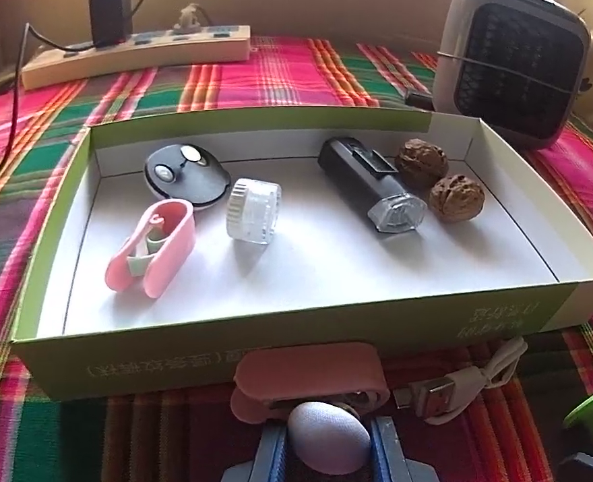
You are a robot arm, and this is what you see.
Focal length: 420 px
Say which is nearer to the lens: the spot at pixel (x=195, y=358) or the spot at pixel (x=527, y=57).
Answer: spot at pixel (x=195, y=358)
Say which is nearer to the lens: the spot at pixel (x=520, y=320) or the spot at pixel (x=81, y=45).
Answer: spot at pixel (x=520, y=320)
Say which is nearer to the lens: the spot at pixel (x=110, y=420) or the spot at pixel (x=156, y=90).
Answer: spot at pixel (x=110, y=420)
